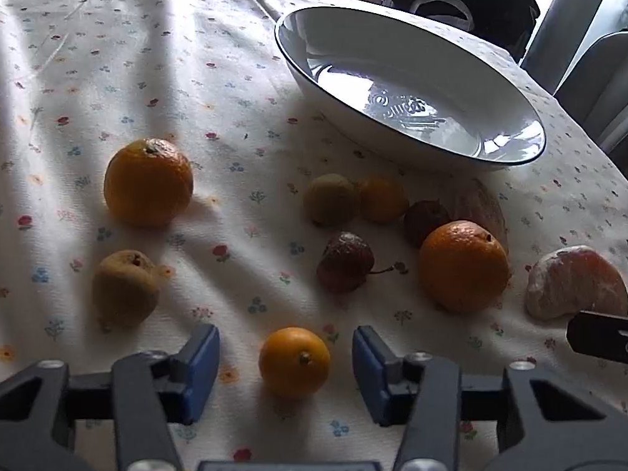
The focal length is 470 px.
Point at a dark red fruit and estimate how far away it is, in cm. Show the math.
Pixel: (344, 262)
Endpoints: (331, 293), (359, 237)
Apparent size = √((359 − 331)² + (293 − 237)²) = 63 px
True size ≈ 2.5 cm
Distance = focal length × true size ÷ apparent size = 470 × 2.5 ÷ 63 = 18.7 cm
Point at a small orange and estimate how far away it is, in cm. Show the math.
Pixel: (294, 362)
Endpoints: (258, 363), (330, 363)
Apparent size = 330 − 258 = 72 px
True size ≈ 2.3 cm
Distance = focal length × true size ÷ apparent size = 470 × 2.3 ÷ 72 = 15.0 cm
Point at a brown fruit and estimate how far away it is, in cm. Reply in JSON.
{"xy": [126, 287], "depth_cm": 14.6}
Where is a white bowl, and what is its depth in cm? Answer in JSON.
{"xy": [410, 90], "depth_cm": 33.5}
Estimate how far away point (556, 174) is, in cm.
32.1
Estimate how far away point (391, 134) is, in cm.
22.8
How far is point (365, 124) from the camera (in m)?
0.232
